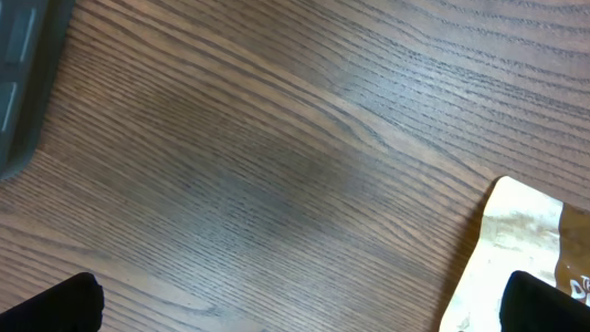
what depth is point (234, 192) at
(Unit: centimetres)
Point (234, 192) sits about 22.5 centimetres away.
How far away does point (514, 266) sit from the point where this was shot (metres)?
It's 0.227 metres away.
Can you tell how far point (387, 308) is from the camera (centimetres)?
24.0 centimetres from the camera.
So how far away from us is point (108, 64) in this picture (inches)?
I'd estimate 8.3 inches.
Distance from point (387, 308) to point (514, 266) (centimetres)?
Somewhere around 8.4 centimetres.
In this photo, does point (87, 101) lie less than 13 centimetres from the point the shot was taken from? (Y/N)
N
